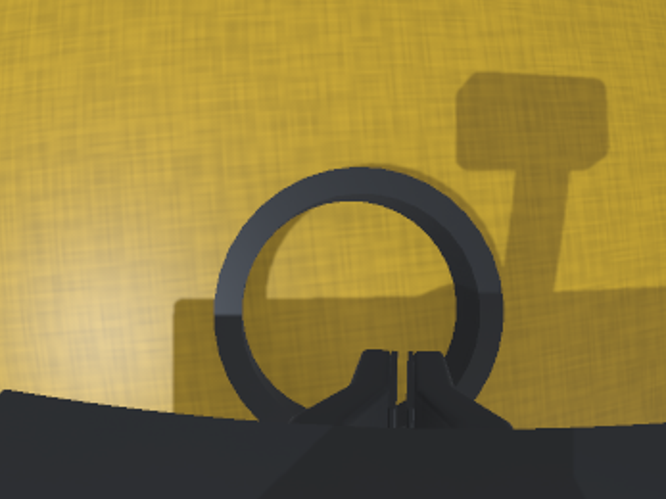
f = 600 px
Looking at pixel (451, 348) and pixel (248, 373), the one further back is pixel (451, 348).
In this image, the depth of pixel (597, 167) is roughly 9 inches.
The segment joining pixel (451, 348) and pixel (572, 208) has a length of 3 inches.
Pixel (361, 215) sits 8 inches from the camera.
